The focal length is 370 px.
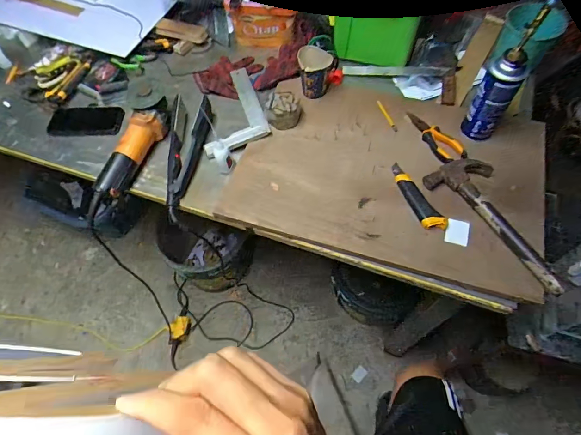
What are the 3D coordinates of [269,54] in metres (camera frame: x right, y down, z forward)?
(-0.055, -0.435, 0.974)

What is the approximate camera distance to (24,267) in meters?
1.501

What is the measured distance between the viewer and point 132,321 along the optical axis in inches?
54.44

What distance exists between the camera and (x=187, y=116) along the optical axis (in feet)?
2.857

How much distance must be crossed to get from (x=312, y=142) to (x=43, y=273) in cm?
131.9

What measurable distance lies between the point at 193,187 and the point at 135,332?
0.862 metres

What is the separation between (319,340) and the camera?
1330 mm

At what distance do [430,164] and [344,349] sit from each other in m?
0.818

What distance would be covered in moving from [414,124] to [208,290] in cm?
96.6

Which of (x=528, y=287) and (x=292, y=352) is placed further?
(x=292, y=352)

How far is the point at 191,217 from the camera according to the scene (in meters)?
1.461

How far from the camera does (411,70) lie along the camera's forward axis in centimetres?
87.9

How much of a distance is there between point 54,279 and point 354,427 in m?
1.269

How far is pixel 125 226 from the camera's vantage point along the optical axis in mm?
1476

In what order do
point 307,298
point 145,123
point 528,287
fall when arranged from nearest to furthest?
point 528,287 < point 145,123 < point 307,298

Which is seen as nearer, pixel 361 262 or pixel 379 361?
pixel 361 262

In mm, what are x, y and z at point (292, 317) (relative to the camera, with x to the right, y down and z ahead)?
(8, 368, 1347)

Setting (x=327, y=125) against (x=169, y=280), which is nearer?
(x=327, y=125)

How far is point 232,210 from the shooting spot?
72.6 cm

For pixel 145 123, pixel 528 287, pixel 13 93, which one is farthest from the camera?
pixel 13 93

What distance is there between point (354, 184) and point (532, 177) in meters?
0.362

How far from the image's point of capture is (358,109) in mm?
829

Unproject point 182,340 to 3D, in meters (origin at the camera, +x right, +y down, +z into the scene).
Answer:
(-0.389, 0.440, 1.312)
